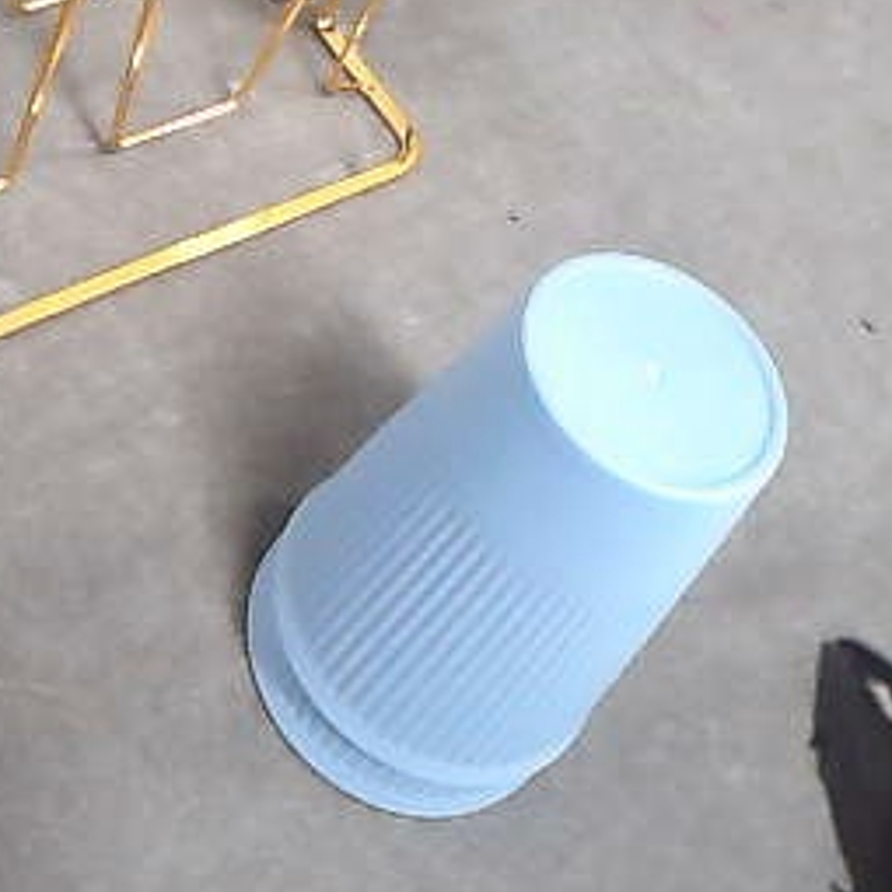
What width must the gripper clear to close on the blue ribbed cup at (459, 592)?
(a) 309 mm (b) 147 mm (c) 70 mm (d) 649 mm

(c)

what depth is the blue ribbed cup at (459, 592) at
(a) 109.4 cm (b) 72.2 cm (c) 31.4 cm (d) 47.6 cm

(c)

